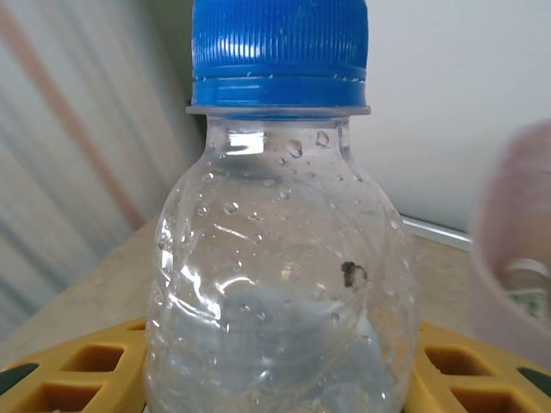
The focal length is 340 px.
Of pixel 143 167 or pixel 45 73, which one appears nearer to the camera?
pixel 45 73

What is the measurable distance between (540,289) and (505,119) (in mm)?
285

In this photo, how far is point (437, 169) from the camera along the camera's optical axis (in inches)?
24.88

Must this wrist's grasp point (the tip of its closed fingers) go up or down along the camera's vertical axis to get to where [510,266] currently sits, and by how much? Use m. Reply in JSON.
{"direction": "down", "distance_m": 0.036}

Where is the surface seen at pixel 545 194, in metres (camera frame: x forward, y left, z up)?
(0.342, -0.277, 0.010)

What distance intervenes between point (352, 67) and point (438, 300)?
54.4 cm

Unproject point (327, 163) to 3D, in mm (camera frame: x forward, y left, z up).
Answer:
(72, -11, 9)

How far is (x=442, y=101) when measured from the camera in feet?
1.793

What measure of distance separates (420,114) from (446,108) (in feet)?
0.142

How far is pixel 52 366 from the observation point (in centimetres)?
6.3

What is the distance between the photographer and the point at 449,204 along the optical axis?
0.662 metres

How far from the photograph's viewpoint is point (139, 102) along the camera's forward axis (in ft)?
2.696

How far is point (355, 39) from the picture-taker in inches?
2.51

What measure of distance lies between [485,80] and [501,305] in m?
0.418

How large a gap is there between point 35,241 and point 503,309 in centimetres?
83.7

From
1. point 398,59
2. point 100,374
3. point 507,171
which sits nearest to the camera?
point 100,374

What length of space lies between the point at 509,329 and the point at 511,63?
415 millimetres

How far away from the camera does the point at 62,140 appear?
2.347 feet

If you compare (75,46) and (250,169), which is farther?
(75,46)

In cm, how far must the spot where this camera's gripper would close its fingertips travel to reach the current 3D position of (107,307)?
68.2

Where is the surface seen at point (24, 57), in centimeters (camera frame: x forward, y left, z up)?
(63.0, 46.6, 27.6)

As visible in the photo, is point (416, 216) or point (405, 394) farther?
point (416, 216)

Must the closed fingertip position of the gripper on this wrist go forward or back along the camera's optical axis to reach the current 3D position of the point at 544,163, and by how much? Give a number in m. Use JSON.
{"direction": "forward", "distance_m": 0.226}

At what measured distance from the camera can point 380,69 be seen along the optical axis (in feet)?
1.892

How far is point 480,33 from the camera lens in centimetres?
45.8

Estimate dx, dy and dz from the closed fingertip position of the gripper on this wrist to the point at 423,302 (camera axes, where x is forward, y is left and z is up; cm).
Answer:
(43.1, -23.2, -11.9)

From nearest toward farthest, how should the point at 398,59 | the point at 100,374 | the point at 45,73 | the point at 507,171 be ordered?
the point at 100,374, the point at 507,171, the point at 398,59, the point at 45,73
